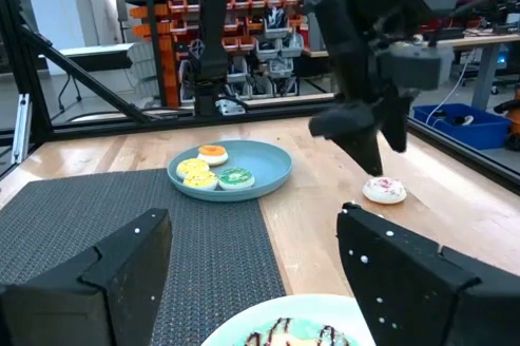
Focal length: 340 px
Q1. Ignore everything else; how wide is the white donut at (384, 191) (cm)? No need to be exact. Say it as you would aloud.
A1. five centimetres

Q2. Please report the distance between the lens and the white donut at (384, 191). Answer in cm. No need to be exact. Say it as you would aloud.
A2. forty-one centimetres

